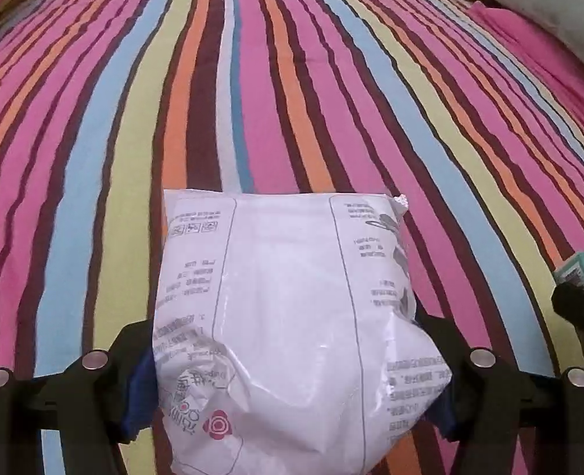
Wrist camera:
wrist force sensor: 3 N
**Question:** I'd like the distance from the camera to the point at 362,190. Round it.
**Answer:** 24 cm

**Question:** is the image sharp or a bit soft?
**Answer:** a bit soft

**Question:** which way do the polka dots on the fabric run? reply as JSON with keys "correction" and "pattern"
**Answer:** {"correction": "the fabric has no polka dots", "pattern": "multicolored stripes"}

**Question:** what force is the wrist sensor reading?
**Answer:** 3 N

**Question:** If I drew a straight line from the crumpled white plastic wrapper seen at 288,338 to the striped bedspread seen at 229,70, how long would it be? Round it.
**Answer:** 30 cm

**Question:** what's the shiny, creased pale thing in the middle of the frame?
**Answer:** a crumpled plastic wrapper

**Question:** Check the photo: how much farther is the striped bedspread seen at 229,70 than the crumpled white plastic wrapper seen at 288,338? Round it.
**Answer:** 23 cm

